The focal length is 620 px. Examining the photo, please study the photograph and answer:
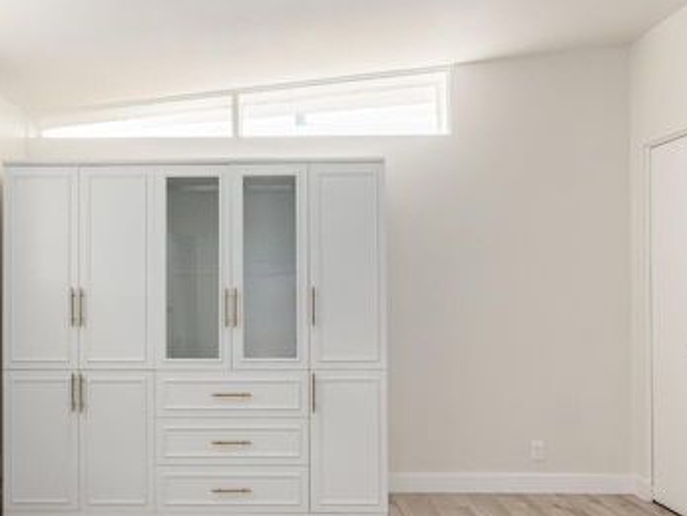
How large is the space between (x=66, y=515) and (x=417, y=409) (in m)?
2.26

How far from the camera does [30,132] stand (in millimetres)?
4047

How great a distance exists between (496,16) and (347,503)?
2.79 metres

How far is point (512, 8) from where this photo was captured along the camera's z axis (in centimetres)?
349

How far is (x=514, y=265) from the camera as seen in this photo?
4264 millimetres

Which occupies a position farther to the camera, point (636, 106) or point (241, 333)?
point (636, 106)

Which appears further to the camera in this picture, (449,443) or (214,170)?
(449,443)

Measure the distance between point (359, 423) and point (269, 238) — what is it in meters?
1.17

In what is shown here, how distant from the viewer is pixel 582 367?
4252mm

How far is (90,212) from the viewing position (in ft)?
11.1

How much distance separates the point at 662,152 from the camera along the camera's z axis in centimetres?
408

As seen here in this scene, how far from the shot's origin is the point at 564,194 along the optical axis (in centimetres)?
432

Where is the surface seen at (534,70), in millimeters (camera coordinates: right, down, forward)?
(1214, -1213, 4359)

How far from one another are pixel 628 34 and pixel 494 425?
2.57 meters

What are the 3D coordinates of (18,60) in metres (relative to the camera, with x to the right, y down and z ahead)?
(-1.73, -1.05, 3.14)

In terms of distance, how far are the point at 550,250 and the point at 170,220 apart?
2467mm

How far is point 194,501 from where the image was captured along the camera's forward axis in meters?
3.36

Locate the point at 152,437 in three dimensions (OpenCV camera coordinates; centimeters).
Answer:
(-109, 102, 335)

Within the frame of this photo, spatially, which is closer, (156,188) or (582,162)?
(156,188)

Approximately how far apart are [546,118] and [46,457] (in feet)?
12.3

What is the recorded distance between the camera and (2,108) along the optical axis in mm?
3630
